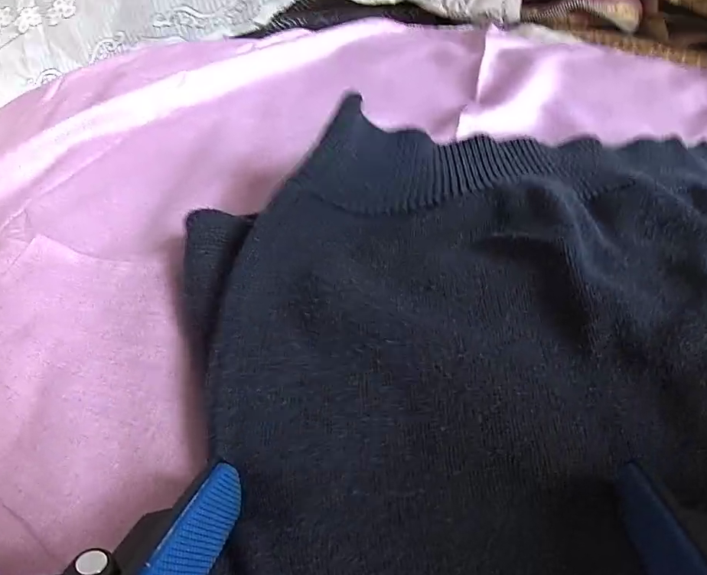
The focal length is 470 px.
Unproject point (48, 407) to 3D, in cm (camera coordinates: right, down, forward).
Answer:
(-11.5, 4.0, 14.3)

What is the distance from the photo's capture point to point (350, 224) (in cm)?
19.0

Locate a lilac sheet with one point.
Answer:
(9,330)

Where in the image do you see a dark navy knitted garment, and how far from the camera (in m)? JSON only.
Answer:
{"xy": [509, 370], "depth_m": 0.127}

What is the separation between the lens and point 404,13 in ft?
1.64

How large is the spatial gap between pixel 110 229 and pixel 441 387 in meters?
0.19

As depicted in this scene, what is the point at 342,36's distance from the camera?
1.322ft

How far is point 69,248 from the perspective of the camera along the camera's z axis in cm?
21.0

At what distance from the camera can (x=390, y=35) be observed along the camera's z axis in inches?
15.66

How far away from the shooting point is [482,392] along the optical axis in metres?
0.12

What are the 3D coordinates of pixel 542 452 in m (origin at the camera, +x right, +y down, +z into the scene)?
(0.048, 0.042, 0.107)

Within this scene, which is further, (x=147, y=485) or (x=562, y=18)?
(x=562, y=18)

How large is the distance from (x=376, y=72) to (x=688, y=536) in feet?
1.22

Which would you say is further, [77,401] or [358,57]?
[358,57]

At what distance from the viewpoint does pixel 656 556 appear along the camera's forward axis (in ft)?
0.23

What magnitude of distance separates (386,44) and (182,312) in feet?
1.08

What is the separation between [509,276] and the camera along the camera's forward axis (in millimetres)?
154

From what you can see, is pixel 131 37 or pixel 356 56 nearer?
pixel 356 56

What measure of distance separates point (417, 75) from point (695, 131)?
22.1cm
